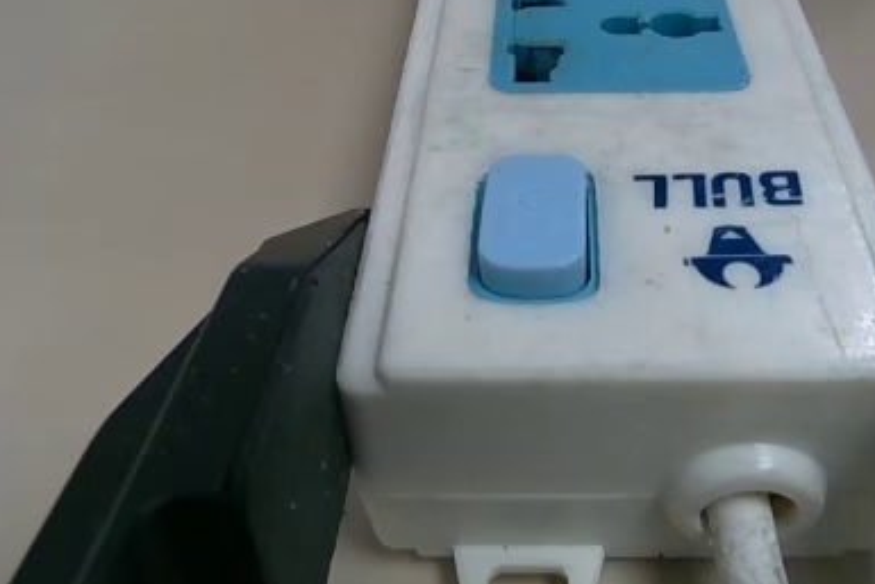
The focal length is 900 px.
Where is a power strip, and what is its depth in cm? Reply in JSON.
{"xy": [635, 312], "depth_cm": 8.2}
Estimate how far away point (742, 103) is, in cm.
10.5
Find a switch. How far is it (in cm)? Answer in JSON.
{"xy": [532, 232], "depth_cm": 8.5}
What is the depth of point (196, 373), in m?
0.068
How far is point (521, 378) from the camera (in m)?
0.078
